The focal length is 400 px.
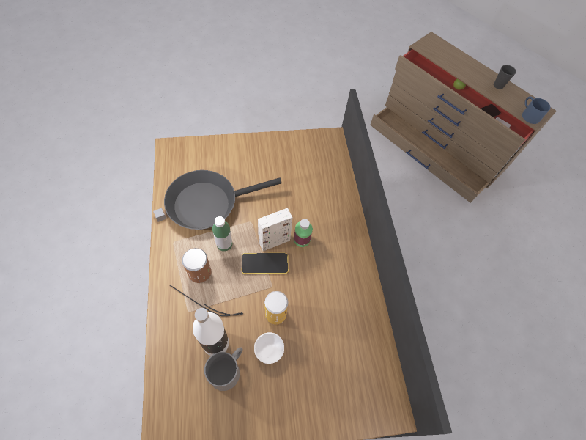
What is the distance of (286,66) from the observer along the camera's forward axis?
105.26 inches

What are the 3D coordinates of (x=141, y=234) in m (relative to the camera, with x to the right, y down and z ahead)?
(-0.760, 0.072, 2.017)

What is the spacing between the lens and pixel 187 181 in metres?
1.434

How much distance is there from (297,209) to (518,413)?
1306mm

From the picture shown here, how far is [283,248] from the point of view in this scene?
1.348 metres

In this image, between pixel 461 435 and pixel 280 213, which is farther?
pixel 461 435

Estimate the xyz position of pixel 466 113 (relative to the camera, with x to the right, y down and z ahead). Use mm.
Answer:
(854, -523, 1972)

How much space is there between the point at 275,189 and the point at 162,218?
40.4 centimetres

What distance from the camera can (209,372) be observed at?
1.137 m

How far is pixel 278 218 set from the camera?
3.998ft

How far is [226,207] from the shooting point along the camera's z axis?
1.408 m

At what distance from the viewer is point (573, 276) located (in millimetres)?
2034

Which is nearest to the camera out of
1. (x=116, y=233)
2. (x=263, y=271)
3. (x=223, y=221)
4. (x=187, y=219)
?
(x=223, y=221)

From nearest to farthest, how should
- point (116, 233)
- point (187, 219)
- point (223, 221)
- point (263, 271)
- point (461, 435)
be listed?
1. point (223, 221)
2. point (263, 271)
3. point (187, 219)
4. point (461, 435)
5. point (116, 233)

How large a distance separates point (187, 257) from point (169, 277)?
5.33 inches

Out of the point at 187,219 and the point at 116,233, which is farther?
the point at 116,233

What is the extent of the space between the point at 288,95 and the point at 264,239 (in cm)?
153.3

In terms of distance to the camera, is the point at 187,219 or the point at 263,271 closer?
the point at 263,271

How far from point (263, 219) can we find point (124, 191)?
123.2cm

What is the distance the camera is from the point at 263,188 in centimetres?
140.2

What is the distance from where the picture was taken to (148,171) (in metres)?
2.202

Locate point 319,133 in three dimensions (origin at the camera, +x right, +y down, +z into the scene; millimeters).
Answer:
(107, -343, 1602)

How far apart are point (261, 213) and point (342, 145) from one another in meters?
0.443
